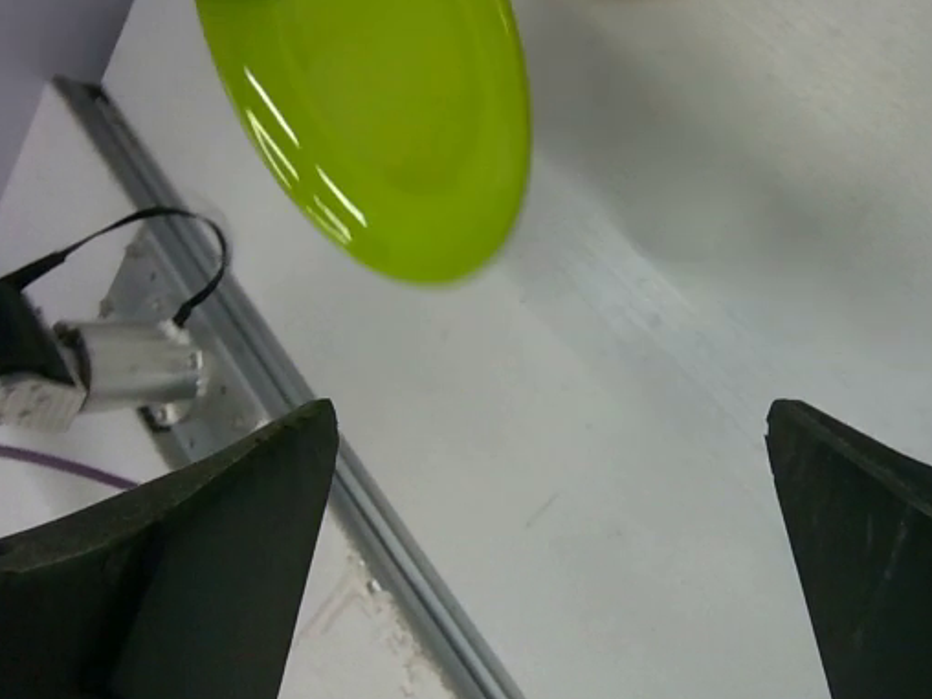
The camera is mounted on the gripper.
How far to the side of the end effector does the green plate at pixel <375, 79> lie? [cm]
Just about 5.8 centimeters to the left.
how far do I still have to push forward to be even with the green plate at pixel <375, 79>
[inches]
I'd say 5.4 inches.
